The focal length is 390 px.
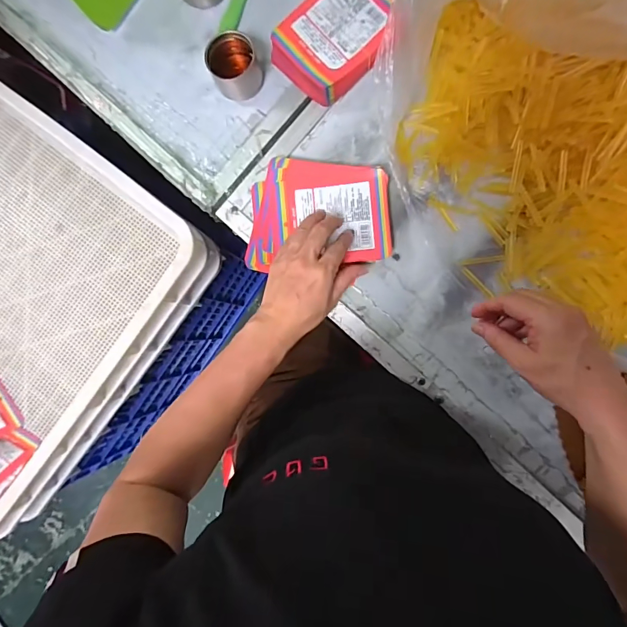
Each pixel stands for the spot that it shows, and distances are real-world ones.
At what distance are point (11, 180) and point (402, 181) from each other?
631 millimetres

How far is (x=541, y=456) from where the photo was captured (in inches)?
18.60

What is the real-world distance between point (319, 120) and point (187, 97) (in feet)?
0.600

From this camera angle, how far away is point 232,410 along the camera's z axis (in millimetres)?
412

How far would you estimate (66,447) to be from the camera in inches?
25.38

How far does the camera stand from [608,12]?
0.363 m

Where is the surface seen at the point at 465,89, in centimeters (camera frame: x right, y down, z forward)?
(17.9, -26.2, 46.3)

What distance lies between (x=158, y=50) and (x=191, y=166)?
16.4 centimetres

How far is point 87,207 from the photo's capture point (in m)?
0.641

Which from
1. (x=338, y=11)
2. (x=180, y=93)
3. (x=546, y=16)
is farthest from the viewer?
(x=180, y=93)

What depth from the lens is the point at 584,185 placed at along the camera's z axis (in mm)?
458

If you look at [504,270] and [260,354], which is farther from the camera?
[504,270]

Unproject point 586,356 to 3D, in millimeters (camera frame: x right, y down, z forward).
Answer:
(226, 35, 325)

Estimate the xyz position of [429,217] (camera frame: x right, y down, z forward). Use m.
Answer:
(0.145, -0.120, 0.491)

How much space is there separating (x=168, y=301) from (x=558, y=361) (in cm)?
51.6

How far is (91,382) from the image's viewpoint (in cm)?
59.1

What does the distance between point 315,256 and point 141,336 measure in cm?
33.7

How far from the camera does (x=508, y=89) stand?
0.460 meters

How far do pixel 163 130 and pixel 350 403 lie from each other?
44.7 centimetres

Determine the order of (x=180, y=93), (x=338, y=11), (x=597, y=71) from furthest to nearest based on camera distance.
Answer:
(x=180, y=93)
(x=338, y=11)
(x=597, y=71)

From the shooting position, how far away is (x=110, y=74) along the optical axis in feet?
1.792

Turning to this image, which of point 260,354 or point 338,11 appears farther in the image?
point 338,11
